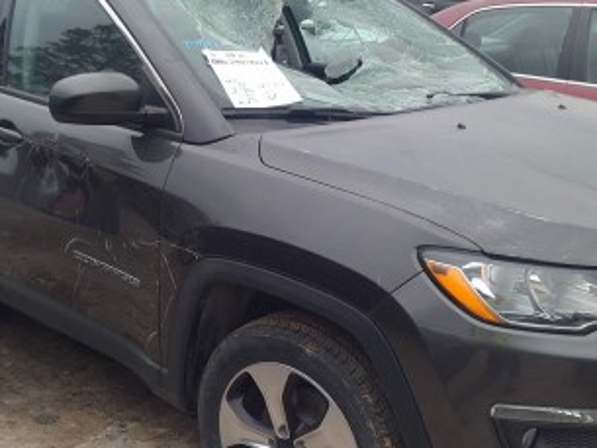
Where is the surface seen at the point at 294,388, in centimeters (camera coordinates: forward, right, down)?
(259, -1, 47)

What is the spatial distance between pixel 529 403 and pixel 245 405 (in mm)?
933

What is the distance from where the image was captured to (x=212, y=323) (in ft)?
9.28

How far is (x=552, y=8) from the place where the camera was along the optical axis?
573 cm

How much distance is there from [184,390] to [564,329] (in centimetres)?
130

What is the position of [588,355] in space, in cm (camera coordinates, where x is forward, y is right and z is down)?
(211, 67, 30)

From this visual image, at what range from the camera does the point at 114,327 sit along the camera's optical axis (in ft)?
10.2

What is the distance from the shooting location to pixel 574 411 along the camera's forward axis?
2.15m

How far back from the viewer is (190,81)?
2896 mm

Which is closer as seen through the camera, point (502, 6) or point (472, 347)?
point (472, 347)

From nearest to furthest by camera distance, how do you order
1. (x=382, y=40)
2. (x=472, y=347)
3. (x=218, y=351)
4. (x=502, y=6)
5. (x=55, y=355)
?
(x=472, y=347), (x=218, y=351), (x=382, y=40), (x=55, y=355), (x=502, y=6)

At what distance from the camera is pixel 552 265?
219 cm

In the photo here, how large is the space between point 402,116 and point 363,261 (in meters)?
0.86

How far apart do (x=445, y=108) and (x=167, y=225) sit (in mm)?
1077

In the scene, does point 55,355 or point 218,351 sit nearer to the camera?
point 218,351

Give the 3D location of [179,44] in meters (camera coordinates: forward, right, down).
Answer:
(2.99, -0.39, -0.59)

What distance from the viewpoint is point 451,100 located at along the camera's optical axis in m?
3.33

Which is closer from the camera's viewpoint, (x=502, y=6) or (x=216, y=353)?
(x=216, y=353)

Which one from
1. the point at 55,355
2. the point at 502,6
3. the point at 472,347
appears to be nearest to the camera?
the point at 472,347

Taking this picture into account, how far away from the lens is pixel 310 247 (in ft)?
7.86

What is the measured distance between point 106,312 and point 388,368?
4.02 ft

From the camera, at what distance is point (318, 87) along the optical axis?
124 inches

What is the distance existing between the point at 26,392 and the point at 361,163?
2081mm
